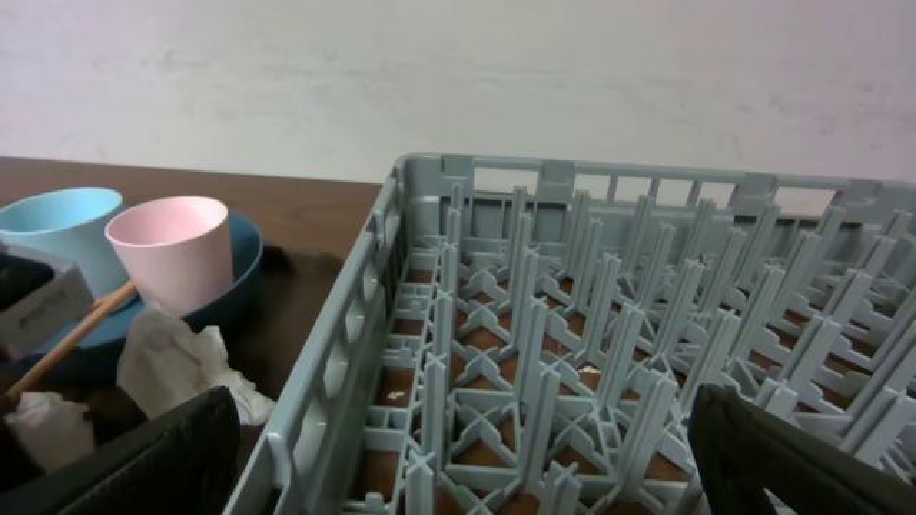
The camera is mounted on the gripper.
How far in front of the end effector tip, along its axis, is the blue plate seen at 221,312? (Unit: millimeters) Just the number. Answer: 207
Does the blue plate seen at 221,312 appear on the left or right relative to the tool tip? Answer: left
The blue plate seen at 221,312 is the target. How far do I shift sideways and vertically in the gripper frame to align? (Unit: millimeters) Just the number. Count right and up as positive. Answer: [-165, -101]
